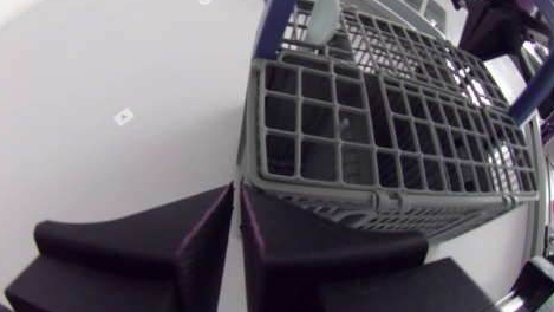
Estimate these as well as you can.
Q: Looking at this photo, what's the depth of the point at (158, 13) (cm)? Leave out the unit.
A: 31.2
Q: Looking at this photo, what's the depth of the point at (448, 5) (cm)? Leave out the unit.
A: 62.1
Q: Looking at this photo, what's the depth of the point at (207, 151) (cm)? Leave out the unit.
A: 22.8
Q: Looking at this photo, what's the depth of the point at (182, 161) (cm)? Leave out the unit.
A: 21.9
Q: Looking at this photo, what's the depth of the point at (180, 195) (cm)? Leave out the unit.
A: 20.4
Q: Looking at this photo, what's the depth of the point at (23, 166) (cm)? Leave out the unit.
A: 17.2
